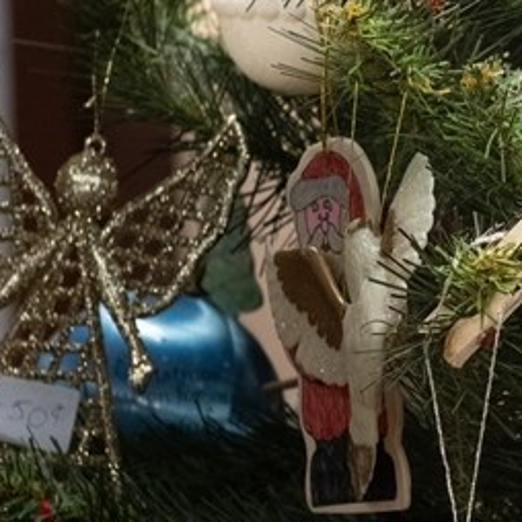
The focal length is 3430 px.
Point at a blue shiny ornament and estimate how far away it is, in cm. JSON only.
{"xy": [192, 373], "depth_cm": 110.8}
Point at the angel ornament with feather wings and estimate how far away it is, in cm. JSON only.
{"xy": [350, 319], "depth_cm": 97.5}
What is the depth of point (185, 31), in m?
1.14
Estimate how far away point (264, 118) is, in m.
1.10
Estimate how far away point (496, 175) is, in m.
0.96
